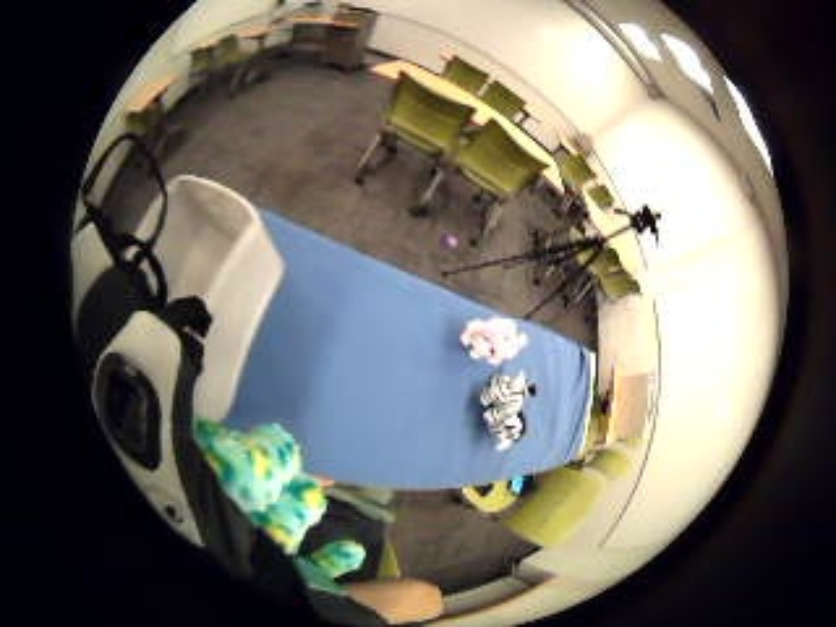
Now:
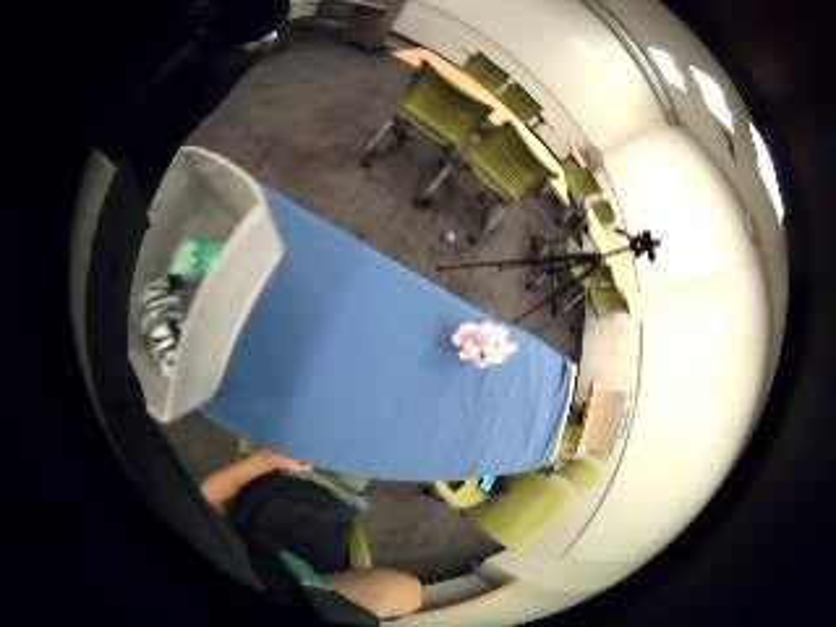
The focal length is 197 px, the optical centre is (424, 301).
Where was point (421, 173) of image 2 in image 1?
[415, 183]
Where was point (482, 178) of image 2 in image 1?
[474, 180]
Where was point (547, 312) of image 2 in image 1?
[558, 304]
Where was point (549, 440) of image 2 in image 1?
[575, 434]
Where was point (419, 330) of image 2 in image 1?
[426, 333]
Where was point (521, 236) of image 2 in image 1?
[522, 232]
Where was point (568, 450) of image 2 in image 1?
[595, 441]
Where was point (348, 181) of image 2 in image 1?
[345, 199]
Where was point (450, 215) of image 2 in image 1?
[449, 220]
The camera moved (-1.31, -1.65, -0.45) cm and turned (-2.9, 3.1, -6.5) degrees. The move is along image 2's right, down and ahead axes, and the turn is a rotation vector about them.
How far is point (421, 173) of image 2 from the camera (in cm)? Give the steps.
Same point in image 1: (415, 183)
Lens distortion: too large to triangulate
Depth ≈ 159.0 cm
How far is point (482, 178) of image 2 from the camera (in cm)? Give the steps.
Same point in image 1: (474, 180)
Lens distortion: too large to triangulate
Depth ≈ 111.2 cm
